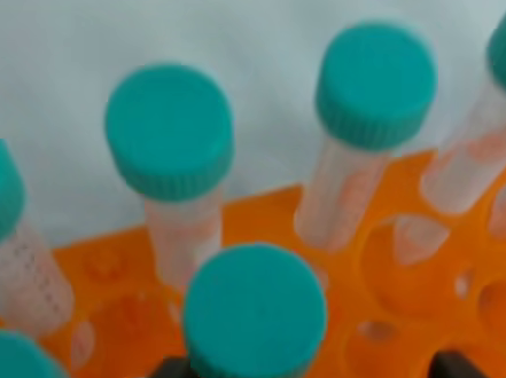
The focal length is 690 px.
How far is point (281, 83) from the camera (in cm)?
26.7
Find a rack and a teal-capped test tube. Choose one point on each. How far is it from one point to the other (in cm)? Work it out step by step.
Rack: pixel (498, 300), depth ≈ 18.3 cm
Teal-capped test tube: pixel (253, 315), depth ≈ 8.9 cm
Offset across the image ≈ 5.9 cm
Depth offset = 18.3 - 8.9 = 9.4 cm
Distance = √(offset across the image² + depth offset²) = √(5.9² + 9.4²) = 11.1 cm
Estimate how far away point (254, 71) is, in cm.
26.7
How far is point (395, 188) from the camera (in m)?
0.19
